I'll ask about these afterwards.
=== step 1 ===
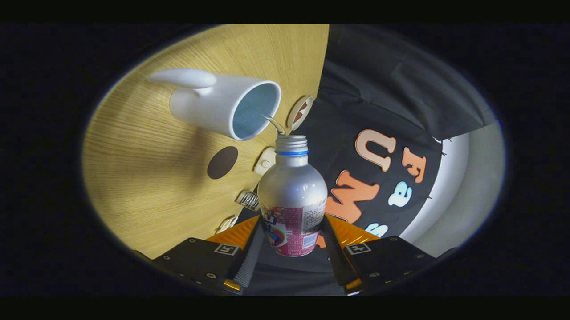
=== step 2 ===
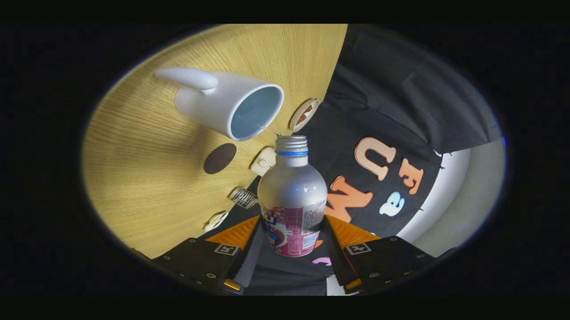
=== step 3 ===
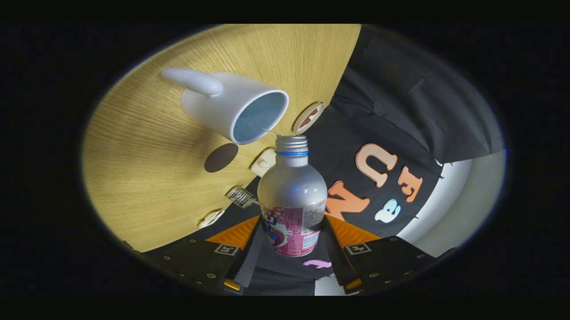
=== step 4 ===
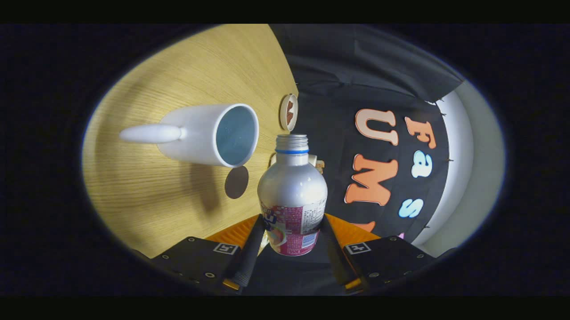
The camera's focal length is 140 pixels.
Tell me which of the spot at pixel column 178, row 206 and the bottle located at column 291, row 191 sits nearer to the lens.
The bottle located at column 291, row 191.
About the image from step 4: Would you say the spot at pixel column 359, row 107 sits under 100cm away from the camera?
Yes.
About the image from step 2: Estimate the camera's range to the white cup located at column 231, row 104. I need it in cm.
9.9cm.
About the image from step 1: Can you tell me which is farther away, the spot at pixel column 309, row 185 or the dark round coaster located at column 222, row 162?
The dark round coaster located at column 222, row 162.
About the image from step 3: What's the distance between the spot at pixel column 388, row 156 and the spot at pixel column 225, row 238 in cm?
80.9cm.
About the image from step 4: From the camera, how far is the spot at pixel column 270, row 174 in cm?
11.7cm.
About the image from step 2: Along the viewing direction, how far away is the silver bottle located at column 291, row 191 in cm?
10.6cm.
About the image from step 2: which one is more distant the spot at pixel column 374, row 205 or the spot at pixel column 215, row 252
The spot at pixel column 374, row 205.
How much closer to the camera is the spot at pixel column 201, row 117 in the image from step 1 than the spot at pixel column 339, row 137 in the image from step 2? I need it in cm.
56.6cm.
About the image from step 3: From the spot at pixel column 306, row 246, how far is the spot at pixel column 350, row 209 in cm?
63.9cm.
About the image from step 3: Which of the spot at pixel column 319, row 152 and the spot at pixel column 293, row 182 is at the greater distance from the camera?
The spot at pixel column 319, row 152.
